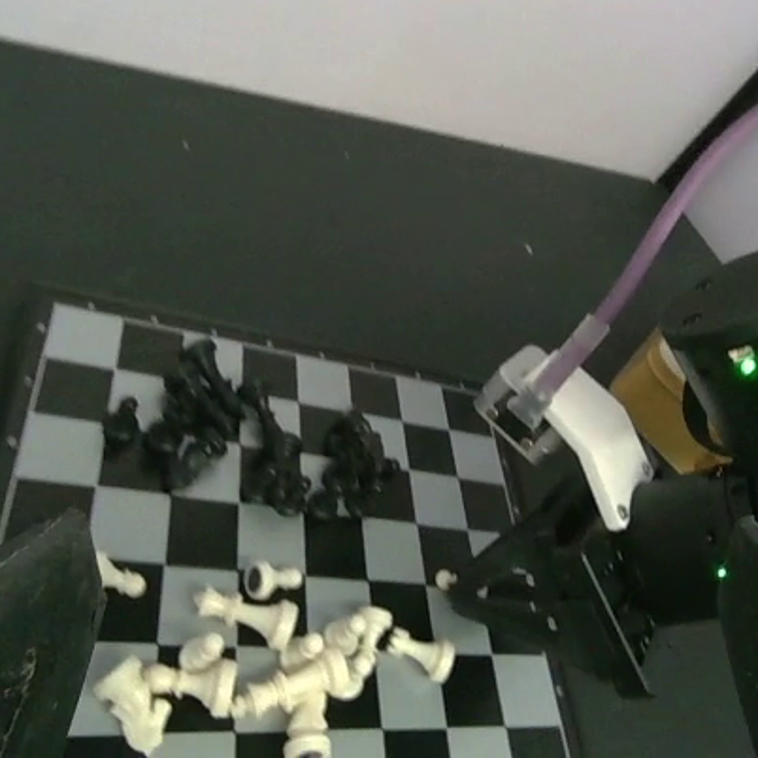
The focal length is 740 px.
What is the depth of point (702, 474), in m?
0.29
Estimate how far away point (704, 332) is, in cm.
23.3
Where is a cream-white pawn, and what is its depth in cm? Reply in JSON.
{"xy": [436, 655], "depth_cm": 32.5}
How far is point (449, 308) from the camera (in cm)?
53.6
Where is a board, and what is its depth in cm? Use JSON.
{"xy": [93, 351], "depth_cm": 35.7}
